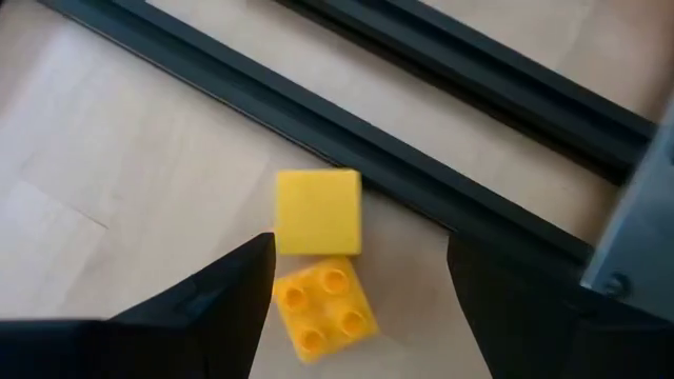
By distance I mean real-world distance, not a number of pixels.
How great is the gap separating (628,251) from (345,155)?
0.11 metres

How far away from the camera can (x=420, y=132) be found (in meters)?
0.15

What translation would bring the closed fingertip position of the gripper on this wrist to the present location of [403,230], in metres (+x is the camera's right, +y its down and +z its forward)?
(0.019, -0.001, 0.044)

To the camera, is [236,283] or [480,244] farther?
[480,244]

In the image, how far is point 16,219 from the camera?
154 mm

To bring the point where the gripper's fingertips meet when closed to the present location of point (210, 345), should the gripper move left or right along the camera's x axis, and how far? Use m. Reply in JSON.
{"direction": "left", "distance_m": 0.033}

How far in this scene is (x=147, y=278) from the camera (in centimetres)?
15.3

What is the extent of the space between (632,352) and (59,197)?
203mm

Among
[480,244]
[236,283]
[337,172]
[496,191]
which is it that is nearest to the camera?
[236,283]

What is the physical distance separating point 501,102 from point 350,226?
0.08 m

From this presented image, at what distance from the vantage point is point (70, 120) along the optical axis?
0.520 ft

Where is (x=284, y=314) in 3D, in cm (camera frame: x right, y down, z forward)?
(-2.0, 4.7, 13.0)

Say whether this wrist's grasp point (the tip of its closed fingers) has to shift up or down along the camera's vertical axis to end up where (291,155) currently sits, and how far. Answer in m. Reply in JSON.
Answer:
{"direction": "up", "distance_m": 0.035}

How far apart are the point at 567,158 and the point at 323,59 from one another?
12.0 centimetres

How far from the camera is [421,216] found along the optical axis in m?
0.15

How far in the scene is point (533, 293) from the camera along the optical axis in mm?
71

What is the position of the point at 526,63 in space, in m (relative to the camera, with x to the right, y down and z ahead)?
(0.077, -0.052, 0.139)

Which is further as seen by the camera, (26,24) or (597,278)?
(26,24)

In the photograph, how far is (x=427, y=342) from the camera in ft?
0.49

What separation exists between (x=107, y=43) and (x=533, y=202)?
0.693ft

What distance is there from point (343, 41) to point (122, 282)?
150 millimetres

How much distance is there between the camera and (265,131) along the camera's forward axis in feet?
0.52

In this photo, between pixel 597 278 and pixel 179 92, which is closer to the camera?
pixel 597 278

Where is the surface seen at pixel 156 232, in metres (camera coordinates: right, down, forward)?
(-0.083, 0.019, 0.155)

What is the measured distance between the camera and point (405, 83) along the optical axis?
15.7 centimetres

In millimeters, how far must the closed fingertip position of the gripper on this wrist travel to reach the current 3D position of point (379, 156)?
43

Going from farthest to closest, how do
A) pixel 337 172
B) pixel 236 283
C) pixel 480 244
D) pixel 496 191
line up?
1. pixel 496 191
2. pixel 337 172
3. pixel 480 244
4. pixel 236 283
